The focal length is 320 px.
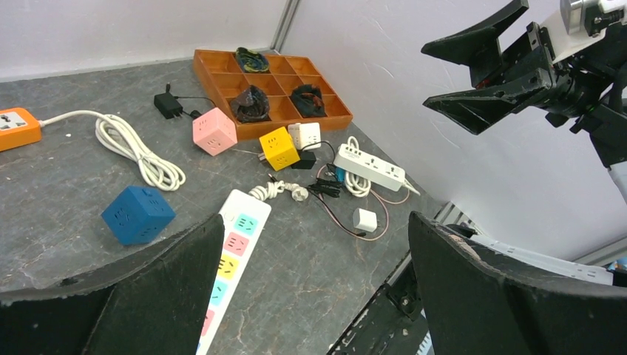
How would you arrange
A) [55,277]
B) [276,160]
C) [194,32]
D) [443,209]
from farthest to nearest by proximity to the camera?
[443,209], [194,32], [276,160], [55,277]

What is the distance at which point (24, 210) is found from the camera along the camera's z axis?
44.1 centimetres

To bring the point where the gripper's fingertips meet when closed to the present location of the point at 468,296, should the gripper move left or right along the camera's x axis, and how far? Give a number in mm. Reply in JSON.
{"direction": "right", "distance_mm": 44}

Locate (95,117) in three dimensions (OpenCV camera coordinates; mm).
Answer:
(-410, -112, 582)

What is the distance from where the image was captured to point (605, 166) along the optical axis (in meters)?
0.390

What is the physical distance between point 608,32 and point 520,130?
40.7 centimetres

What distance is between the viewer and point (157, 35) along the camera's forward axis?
727 millimetres

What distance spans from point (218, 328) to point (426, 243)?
16.63 inches

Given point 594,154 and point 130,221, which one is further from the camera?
point 594,154

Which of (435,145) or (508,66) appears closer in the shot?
(508,66)

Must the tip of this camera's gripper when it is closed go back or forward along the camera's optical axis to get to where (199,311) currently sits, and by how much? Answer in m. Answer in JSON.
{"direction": "back", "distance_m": 0.032}

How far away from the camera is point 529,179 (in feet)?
2.471

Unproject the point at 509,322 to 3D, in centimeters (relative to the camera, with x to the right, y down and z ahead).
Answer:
(4.2, 3.2, 7.0)

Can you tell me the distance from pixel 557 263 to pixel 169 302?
0.575m

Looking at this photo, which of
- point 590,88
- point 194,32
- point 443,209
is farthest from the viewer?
point 443,209

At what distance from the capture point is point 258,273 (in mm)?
530

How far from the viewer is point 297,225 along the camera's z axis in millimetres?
625

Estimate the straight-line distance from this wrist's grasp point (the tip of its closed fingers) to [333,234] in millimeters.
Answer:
510

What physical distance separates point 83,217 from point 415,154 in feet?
2.525

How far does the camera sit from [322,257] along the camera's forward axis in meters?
0.601

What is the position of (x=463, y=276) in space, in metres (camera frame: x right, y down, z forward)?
(0.042, 0.029, 0.093)

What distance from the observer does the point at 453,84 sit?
2.551 ft

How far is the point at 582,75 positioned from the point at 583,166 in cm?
40.8

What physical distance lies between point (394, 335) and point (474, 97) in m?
0.419

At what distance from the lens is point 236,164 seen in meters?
0.656

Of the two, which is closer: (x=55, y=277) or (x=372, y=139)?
(x=55, y=277)

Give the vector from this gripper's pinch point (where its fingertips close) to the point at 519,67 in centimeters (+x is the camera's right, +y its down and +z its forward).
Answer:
(23.0, -14.5, 21.1)
